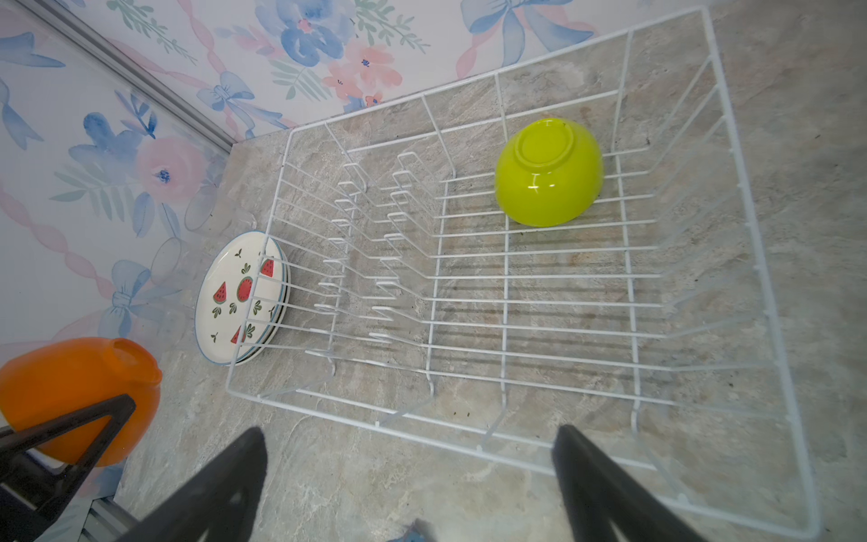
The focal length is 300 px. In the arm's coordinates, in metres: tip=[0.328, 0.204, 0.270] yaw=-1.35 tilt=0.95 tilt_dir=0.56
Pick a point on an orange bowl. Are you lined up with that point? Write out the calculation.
Orange bowl: pixel (70, 394)
Spot straight below the gripper: (514, 419)
Gap right in the image ≈ -0.297 m
Gap up in the image ≈ 0.023 m
Image right, in the arm's axes = (cos(yaw), sin(yaw)) = (cos(-1.35), sin(-1.35)) = (0.219, -0.976)
Image up, in the arm's axes = (-sin(yaw), cos(yaw)) = (0.976, 0.219)
Move = gap right × image right + gap up × image up = -0.297 × (0.219, -0.976) + 0.023 × (0.976, 0.219) = (-0.043, 0.295) m
Goal = tip + move = (0.328, 0.204) + (-0.043, 0.295) = (0.285, 0.499) m
Length of the move = √((-0.043)² + 0.295²) = 0.298 m
Lined up (within 0.02 m)? 0.298 ≥ 0.02, so no
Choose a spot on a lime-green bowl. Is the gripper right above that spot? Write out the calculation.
Lime-green bowl: pixel (549, 170)
Spot straight below the gripper: (514, 419)
Gap right in the image ≈ 0.071 m
Gap up in the image ≈ 0.204 m
Image right, in the arm's axes = (cos(yaw), sin(yaw)) = (cos(-1.35), sin(-1.35)) = (0.219, -0.976)
Image up, in the arm's axes = (-sin(yaw), cos(yaw)) = (0.976, 0.219)
Move = gap right × image right + gap up × image up = 0.071 × (0.219, -0.976) + 0.204 × (0.976, 0.219) = (0.215, -0.025) m
Goal = tip + move = (0.328, 0.204) + (0.215, -0.025) = (0.543, 0.179) m
Length of the move = √(0.215² + (-0.025)²) = 0.216 m
Lined up (within 0.02 m)? 0.216 ≥ 0.02, so no
